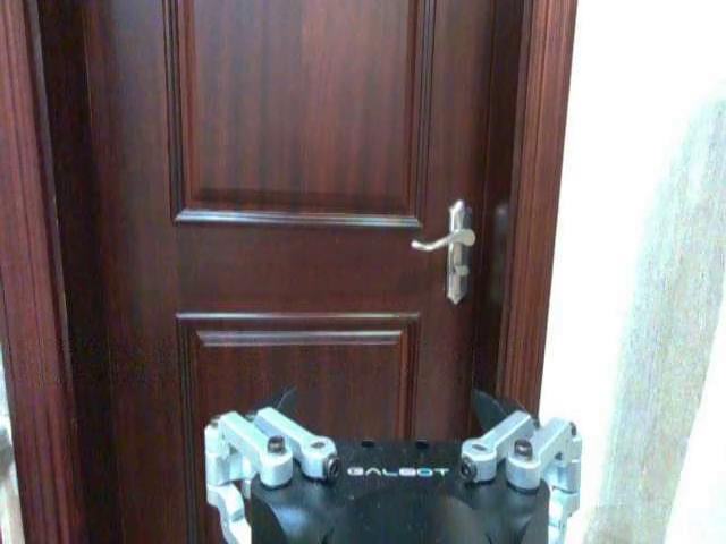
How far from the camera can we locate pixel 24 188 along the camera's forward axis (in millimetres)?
537

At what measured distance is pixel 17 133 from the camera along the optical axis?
0.526m

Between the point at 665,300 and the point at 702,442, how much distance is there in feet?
0.803

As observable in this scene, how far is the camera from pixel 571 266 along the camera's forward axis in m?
0.660

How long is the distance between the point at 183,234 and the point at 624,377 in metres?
0.848

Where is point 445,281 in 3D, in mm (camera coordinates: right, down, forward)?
(153, 12, 728)

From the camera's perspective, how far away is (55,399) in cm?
58.2

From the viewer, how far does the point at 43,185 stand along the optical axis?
54.2 centimetres

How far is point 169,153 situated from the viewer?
0.647 m

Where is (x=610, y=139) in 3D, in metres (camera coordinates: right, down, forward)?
(0.423, -0.174, 0.638)

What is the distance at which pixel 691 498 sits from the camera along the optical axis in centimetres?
74.2

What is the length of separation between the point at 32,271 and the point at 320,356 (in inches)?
18.26

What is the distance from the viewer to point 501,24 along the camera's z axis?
65.8 cm

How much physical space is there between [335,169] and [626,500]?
75.7 centimetres

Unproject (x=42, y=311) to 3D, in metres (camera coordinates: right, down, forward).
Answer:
(-0.499, 0.044, 0.563)

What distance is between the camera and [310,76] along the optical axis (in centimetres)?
65.6

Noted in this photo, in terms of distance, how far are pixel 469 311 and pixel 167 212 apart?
1.917ft

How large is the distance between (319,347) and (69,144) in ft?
1.564
